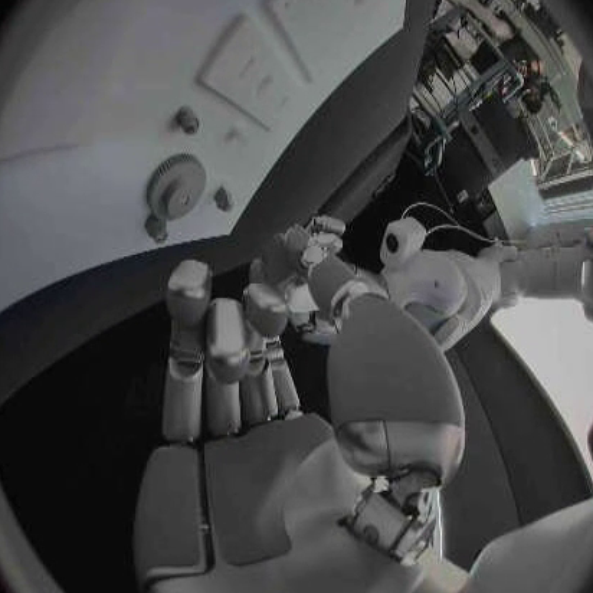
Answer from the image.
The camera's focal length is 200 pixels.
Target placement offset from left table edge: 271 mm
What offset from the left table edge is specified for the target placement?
The specified offset from the left table edge is 271 mm.

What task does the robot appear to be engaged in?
The robot appears to be preparing to handle or assemble the small parts on the pale surface.

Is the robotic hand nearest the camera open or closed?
Open, with fingers partly curled

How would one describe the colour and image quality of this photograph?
Muted, nearly greyscale, and slightly soft

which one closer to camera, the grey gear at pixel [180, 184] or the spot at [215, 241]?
The grey gear at pixel [180, 184]

